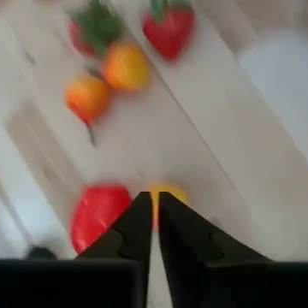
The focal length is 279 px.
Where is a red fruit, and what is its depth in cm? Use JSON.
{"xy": [97, 214], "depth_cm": 19.6}
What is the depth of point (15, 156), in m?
0.239
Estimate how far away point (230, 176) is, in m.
0.182
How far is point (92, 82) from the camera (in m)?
0.183
